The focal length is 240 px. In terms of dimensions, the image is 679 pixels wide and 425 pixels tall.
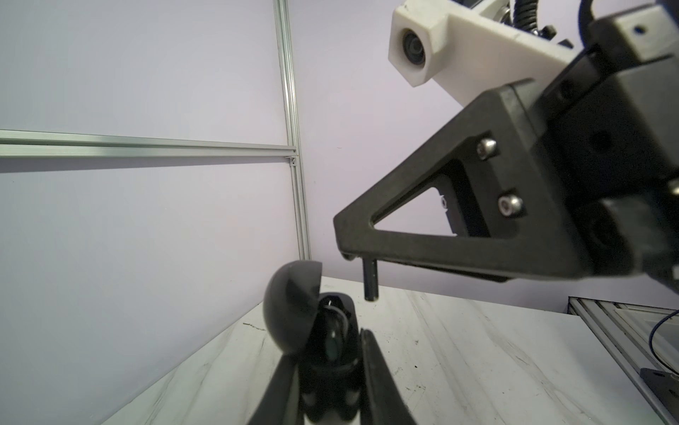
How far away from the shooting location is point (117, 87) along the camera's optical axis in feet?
1.269

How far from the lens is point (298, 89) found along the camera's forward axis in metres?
0.774

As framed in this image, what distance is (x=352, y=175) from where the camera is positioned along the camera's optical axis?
0.751 m

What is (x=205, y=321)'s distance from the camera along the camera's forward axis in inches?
21.11

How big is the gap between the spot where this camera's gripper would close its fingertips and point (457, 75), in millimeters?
139

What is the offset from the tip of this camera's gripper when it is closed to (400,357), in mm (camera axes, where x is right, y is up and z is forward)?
(121, -203, 341)

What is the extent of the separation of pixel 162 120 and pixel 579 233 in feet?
1.873

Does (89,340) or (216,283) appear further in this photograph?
(216,283)

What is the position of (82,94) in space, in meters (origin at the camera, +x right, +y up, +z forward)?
(-0.370, 0.159, 0.350)

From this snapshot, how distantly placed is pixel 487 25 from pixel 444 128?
52 millimetres

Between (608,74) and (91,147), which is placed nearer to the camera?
(608,74)

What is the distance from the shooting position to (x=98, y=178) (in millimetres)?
369

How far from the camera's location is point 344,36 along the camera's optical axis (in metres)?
0.679

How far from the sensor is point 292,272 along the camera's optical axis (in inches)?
3.50

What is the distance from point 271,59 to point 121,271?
0.628 meters

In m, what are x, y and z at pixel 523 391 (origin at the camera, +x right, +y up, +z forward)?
(0.282, -0.254, 0.354)

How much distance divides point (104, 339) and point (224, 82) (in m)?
0.524

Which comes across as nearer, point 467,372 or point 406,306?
point 467,372

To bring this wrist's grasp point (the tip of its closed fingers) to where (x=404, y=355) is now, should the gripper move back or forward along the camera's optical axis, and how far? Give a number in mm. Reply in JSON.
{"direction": "forward", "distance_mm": 345}

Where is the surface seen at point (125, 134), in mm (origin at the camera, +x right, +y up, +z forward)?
(-347, 116, 396)

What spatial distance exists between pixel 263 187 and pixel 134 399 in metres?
0.482

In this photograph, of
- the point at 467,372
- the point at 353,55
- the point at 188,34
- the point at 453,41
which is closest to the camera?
the point at 453,41

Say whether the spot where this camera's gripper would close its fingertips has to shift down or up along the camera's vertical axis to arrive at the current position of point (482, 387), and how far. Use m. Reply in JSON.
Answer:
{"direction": "down", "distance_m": 0.206}

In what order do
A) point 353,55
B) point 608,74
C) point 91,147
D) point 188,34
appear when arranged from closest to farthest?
1. point 608,74
2. point 91,147
3. point 188,34
4. point 353,55

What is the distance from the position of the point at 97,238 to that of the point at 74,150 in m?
0.126

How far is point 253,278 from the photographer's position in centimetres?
66.3

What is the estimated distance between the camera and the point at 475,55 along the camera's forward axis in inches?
4.50
